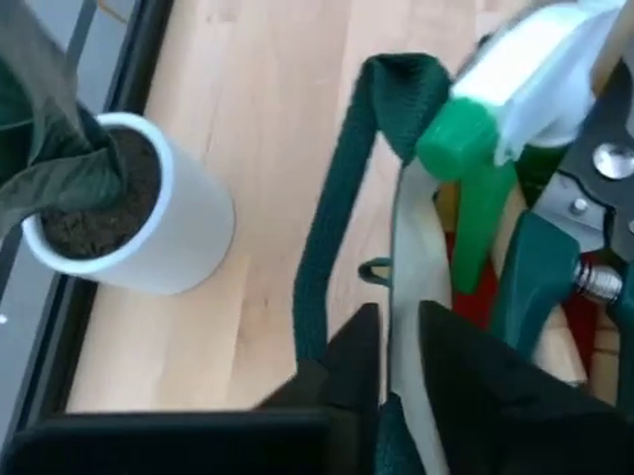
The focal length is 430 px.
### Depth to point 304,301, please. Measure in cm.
13.1

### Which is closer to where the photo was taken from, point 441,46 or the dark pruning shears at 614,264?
dark pruning shears at 614,264

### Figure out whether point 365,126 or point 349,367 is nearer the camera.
point 349,367

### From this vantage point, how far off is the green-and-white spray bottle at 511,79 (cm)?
8.9

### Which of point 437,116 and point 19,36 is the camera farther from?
point 19,36

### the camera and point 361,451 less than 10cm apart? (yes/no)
yes

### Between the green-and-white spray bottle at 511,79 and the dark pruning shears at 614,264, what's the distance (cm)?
6.2

